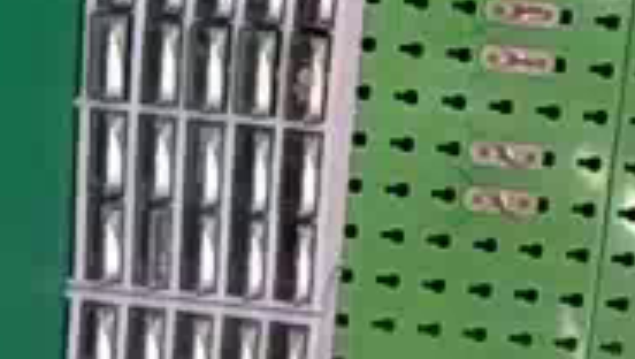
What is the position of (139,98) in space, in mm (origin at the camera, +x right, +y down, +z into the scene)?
(-148, -70, 662)

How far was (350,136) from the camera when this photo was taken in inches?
31.07

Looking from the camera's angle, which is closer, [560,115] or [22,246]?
[22,246]

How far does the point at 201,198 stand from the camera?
0.669 meters

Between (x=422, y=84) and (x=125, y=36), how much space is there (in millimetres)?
297

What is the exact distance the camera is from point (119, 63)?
653 mm

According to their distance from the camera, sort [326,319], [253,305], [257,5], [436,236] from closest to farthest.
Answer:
[257,5], [253,305], [326,319], [436,236]

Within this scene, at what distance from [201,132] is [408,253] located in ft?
0.899

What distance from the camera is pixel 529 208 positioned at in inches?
30.46

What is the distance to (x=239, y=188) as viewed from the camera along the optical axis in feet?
2.172

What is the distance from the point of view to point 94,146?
0.675 metres

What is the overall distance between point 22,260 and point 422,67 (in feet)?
1.333

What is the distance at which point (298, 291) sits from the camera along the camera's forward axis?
67.2 cm

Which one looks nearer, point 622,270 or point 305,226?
point 305,226

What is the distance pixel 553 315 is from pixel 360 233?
0.747 feet

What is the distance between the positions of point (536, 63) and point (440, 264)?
238 mm

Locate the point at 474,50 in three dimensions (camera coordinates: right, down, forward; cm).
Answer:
(16.4, -13.5, 75.6)

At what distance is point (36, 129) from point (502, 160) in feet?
1.439

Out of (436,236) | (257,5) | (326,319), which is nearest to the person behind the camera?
(257,5)

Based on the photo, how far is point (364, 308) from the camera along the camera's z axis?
2.714ft

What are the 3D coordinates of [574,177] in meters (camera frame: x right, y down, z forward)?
(0.272, -0.001, 0.762)

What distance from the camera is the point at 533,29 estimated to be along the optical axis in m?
0.742

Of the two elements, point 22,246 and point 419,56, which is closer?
point 22,246
